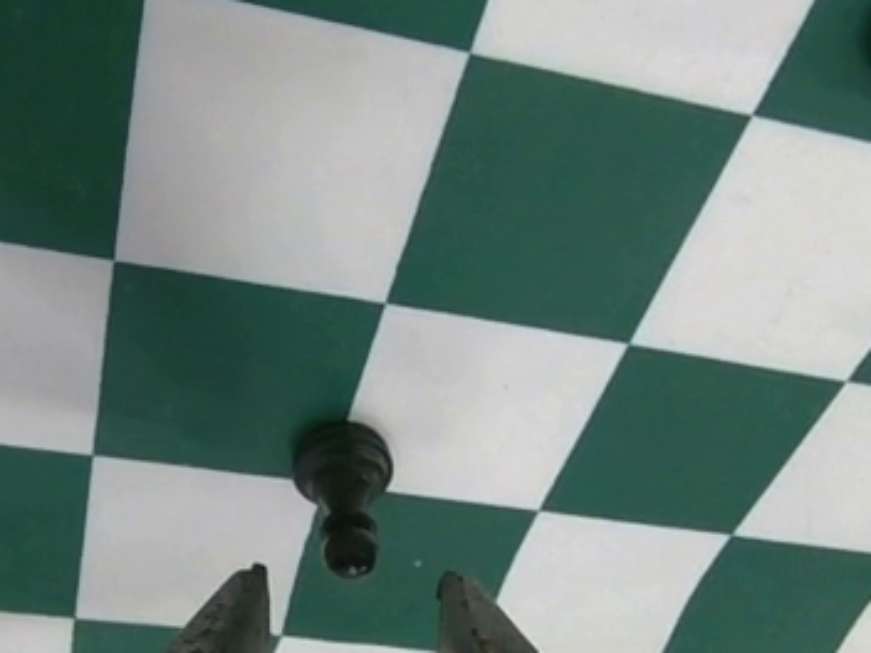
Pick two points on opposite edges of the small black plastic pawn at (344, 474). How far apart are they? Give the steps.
Real span ≈ 2.2 cm
Edges: (325, 423), (376, 558)
Span in pixels = √((376 - 325)² + (558 - 423)²) = 144 px
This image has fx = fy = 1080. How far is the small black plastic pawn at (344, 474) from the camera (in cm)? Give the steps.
Distance = focal length · real span / span in pixels = 1080 · 2.2 / 144 = 16.5 cm
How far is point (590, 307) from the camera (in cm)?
15.2
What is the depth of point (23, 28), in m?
0.119
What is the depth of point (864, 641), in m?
0.216
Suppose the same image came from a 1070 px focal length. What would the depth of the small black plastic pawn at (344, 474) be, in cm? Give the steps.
Distance = focal length · real span / span in pixels = 1070 · 2.2 / 144 = 16.3 cm
